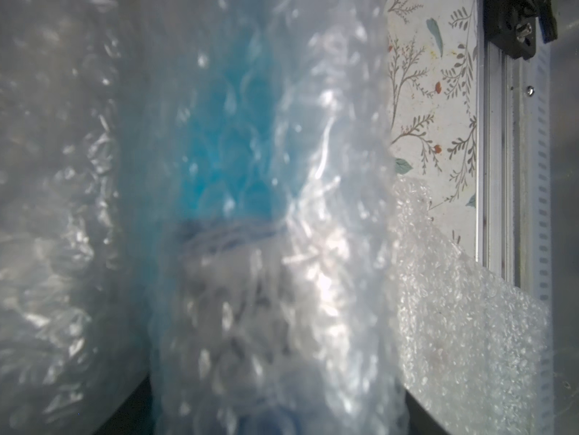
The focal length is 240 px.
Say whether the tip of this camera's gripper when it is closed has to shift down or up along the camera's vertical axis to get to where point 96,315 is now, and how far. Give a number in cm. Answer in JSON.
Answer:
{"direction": "up", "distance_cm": 1.8}

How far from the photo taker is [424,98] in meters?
0.187

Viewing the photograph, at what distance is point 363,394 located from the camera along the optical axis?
6.5cm

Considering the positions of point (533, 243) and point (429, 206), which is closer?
point (429, 206)

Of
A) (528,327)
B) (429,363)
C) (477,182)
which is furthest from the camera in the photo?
(528,327)

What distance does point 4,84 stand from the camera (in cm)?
7.1

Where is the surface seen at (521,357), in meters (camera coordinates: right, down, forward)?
(0.197, 0.112, 0.228)

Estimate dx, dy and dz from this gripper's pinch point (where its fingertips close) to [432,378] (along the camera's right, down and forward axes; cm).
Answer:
(10.1, 4.8, 7.4)

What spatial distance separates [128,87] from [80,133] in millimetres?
24

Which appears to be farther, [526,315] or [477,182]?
[526,315]

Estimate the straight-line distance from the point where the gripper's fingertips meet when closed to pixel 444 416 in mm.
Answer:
156

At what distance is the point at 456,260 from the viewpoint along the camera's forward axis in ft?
0.634

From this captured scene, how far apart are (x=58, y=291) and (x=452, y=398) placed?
0.236 m

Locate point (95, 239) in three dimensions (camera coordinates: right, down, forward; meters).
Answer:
(-0.070, 0.007, 0.081)

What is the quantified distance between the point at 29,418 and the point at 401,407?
11.3cm

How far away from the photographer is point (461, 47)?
0.215 meters

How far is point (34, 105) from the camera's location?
0.074 metres

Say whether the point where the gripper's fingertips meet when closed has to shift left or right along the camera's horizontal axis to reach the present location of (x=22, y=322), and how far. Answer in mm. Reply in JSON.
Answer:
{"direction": "left", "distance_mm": 77}

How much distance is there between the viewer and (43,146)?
7.5cm

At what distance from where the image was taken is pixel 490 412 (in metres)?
0.201

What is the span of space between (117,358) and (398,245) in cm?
15.7

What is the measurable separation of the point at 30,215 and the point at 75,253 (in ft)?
0.056

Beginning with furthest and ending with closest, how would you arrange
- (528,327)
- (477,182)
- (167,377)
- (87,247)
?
(528,327) > (477,182) > (87,247) > (167,377)

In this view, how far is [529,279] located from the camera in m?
0.244

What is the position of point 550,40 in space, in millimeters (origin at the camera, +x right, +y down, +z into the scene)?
(262, -168, 271)

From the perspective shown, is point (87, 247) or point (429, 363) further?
point (429, 363)

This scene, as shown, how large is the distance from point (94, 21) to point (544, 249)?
0.378m
